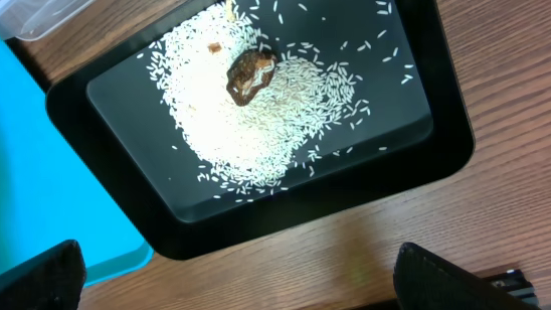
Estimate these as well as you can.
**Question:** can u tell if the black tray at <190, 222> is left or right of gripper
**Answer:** left

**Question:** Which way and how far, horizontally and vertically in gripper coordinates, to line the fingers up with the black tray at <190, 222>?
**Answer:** left by 1.9 in and down by 5.5 in

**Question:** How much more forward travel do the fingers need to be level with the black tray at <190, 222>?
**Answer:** roughly 7.5 in

